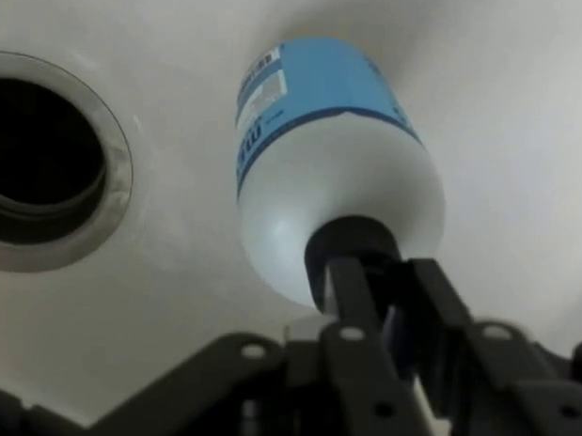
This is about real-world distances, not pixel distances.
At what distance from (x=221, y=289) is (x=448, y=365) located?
23.8 cm

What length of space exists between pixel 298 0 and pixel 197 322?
0.176 metres

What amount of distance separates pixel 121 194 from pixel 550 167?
211 mm

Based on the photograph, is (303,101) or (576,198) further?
(576,198)

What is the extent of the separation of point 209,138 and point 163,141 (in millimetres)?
22

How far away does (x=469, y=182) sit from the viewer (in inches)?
13.62

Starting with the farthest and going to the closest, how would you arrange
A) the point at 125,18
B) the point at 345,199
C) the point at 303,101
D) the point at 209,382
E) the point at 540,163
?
the point at 540,163, the point at 125,18, the point at 303,101, the point at 345,199, the point at 209,382

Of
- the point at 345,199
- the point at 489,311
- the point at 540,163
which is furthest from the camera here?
the point at 489,311

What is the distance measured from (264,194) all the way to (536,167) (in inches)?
7.52

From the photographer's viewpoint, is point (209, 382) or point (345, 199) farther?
point (345, 199)

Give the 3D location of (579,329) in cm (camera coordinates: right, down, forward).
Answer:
(15.4, 6.0, 37.7)

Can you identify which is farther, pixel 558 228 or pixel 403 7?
pixel 558 228

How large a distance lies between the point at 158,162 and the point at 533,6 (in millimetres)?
183

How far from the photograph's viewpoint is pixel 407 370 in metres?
0.156

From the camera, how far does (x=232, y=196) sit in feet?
1.120

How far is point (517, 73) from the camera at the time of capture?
1.061 ft

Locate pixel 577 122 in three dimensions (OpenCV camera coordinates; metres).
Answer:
(0.135, -0.045, 0.336)

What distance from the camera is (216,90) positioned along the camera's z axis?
0.316 meters

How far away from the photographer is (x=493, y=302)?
0.378 meters

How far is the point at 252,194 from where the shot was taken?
0.208 m

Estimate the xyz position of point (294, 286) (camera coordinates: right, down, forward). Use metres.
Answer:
(0.001, 0.021, 0.211)

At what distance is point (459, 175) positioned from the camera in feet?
1.129

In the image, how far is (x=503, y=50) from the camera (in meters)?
0.318
